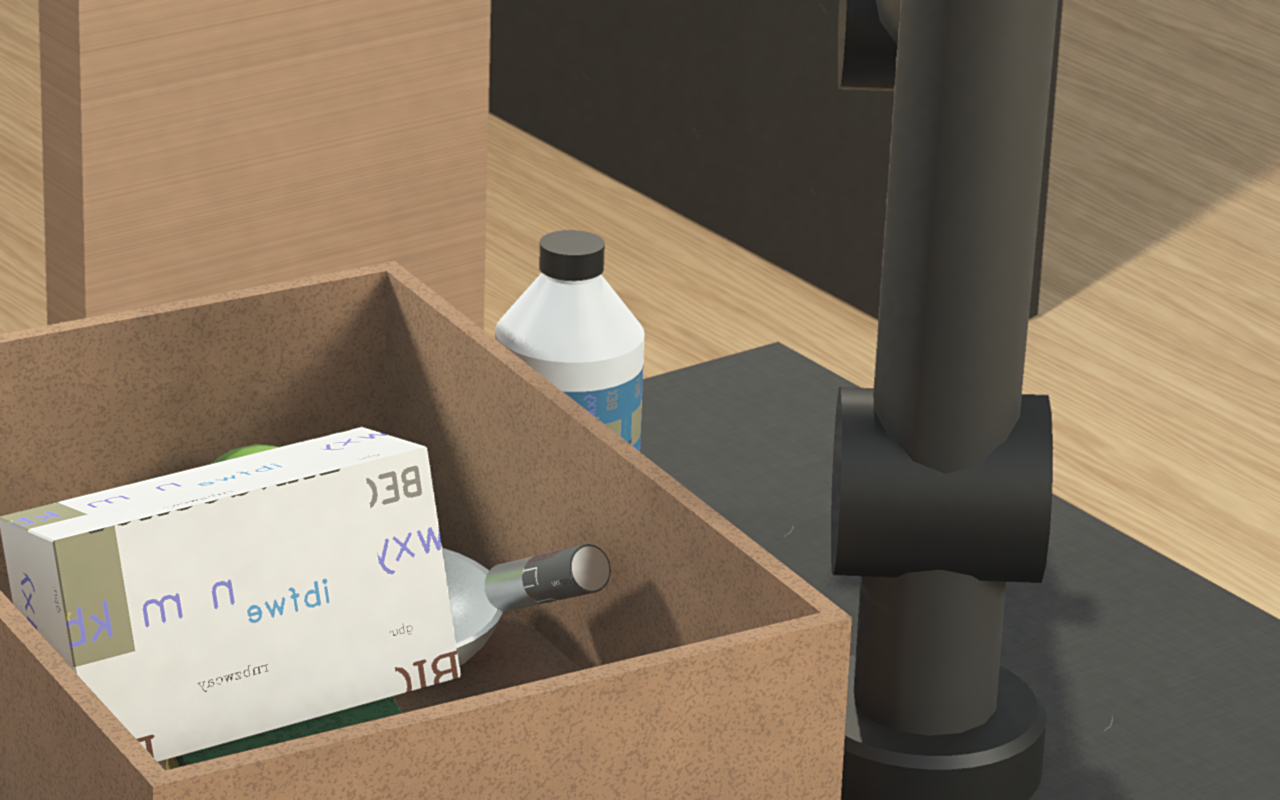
Prompt: the depth at the spot at (792, 138) in m? Reply in plain English.
Response: Around 3.91 m.

Prompt: For this photo, is the box at (244, 589) or the spot at (689, 481) closer to the camera? Reply in plain English.
Response: The box at (244, 589) is nearer the lens.

Prompt: the depth at the battery at (547, 577) in m? Reply in plain English.
Response: Roughly 1.80 m from the viewpoint.

